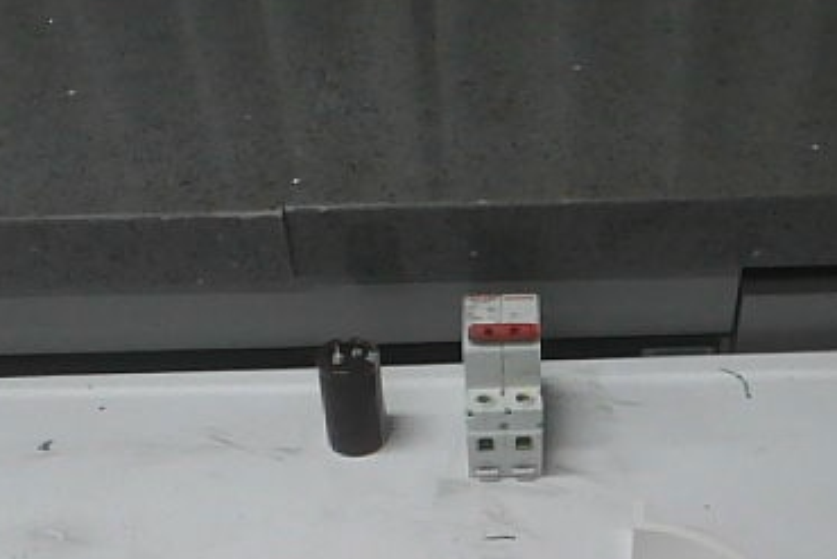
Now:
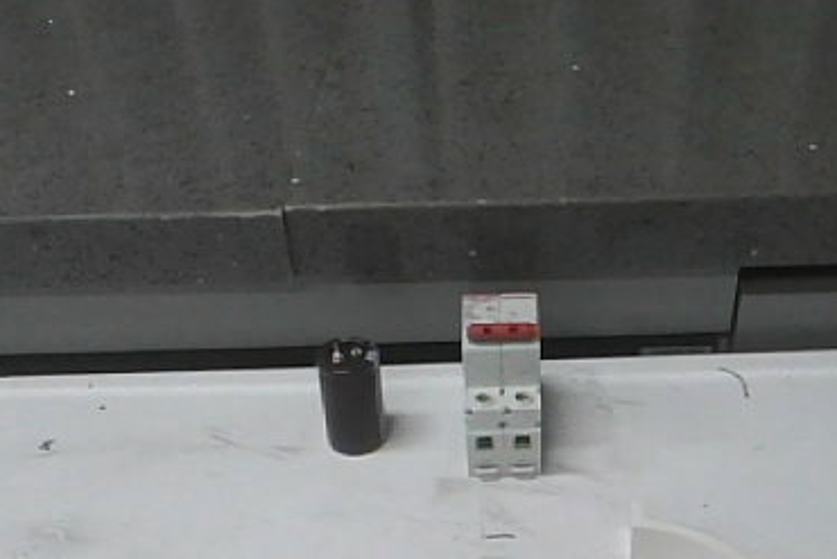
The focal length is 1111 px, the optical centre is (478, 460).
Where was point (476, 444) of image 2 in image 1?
[477, 445]
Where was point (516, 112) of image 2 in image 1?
[518, 112]
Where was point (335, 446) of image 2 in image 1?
[336, 447]
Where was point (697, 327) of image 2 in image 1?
[699, 327]
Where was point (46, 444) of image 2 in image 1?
[45, 445]
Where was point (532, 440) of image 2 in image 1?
[534, 441]
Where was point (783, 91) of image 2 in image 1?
[785, 91]
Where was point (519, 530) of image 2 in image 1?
[520, 532]
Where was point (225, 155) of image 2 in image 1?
[225, 155]
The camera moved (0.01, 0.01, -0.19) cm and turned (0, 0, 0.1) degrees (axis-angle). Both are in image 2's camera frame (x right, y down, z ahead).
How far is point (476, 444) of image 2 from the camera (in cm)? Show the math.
Same point in image 1: (477, 445)
Lens distortion: small
With the camera's turn undone = (477, 445) rotated by (0, 0, -0.1) degrees = (477, 445)
Parallax in x = 477 - 476 = 1 px, too small to triangulate
Estimated depth ≈ 51.0 cm
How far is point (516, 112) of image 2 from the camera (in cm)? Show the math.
Same point in image 1: (518, 112)
Lens distortion: small
With the camera's turn undone = (518, 112) rotated by (0, 0, -0.1) degrees = (517, 112)
Parallax in x = 517 - 516 = 1 px, too small to triangulate
Estimated depth ≈ 60.4 cm
